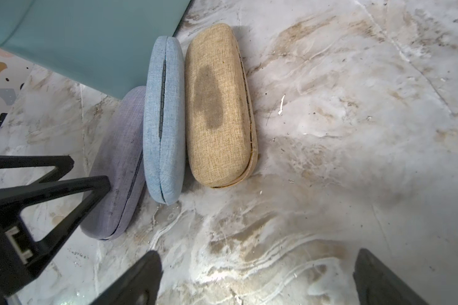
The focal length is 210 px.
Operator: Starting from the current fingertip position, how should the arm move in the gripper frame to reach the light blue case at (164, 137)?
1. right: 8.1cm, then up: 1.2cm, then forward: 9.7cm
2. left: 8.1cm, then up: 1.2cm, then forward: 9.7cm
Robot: 2
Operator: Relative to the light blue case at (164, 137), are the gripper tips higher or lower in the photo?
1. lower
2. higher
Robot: 1
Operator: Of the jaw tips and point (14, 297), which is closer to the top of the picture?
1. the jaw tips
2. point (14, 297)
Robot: 1
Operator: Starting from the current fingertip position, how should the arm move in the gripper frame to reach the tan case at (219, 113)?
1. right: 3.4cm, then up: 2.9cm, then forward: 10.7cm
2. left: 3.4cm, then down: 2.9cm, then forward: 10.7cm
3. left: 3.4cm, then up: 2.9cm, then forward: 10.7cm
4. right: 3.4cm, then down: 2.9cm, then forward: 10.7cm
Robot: 3
